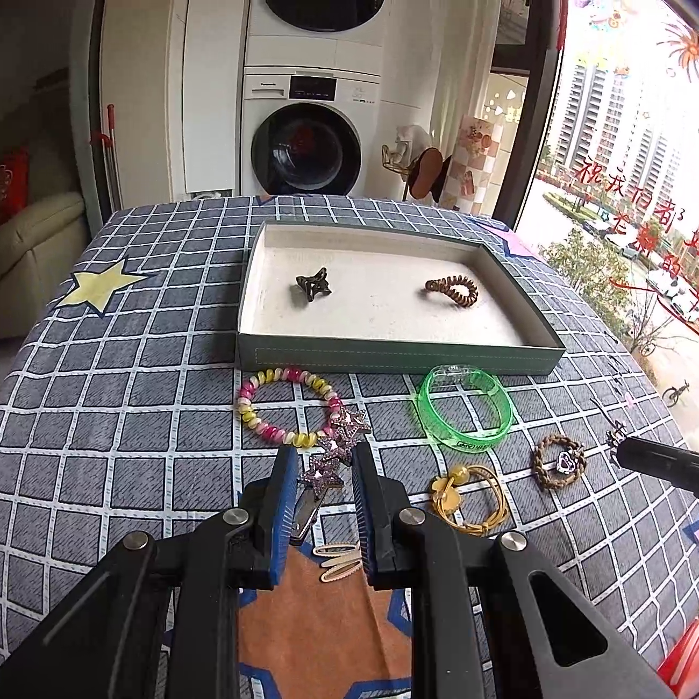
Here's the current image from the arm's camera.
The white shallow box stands 35 millimeters high.
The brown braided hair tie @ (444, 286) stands 21 millimeters high.
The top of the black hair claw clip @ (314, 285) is 21 millimeters above the table.
